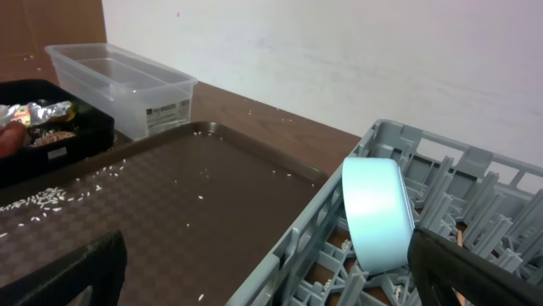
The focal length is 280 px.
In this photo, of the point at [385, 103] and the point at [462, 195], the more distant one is the point at [385, 103].
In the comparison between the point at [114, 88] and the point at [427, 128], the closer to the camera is the point at [114, 88].
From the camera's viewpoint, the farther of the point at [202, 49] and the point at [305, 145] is the point at [202, 49].
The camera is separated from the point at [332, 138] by 593 millimeters.
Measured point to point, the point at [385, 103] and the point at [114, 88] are 503 millimeters apart.
